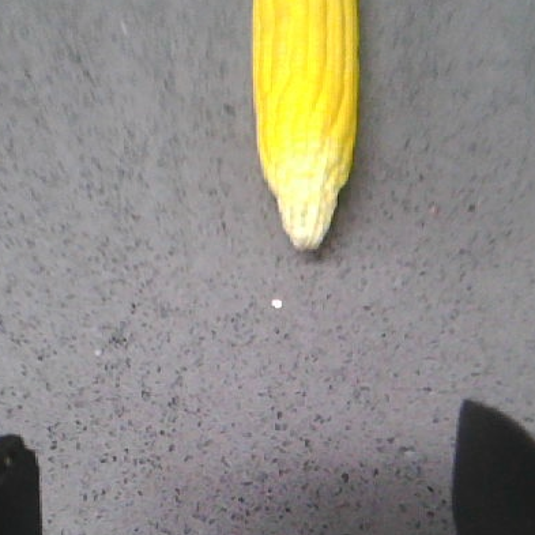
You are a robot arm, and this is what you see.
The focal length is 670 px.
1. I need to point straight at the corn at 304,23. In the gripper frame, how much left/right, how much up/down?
0.024 meters to the right, 0.078 meters up
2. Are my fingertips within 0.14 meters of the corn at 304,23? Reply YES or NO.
NO
